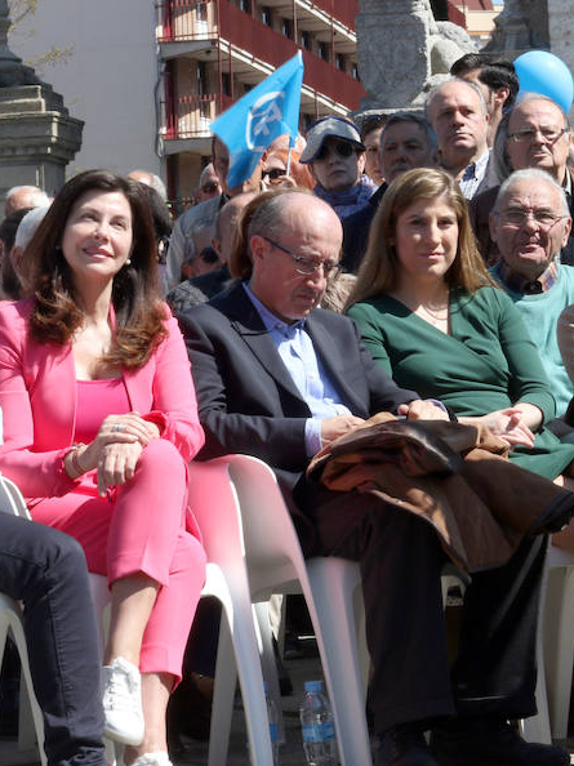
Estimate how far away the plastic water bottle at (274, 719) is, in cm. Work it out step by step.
Endpoints: (266, 683), (278, 765)
Actual size ≈ 24.9 cm
Apparent size = √((278 − 266)² + (765 − 683)²) = 83 px
Focal length ≈ 1760 px
Distance = focal length × actual size / apparent size = 1760 × 24.9 / 83 = 528.0 cm
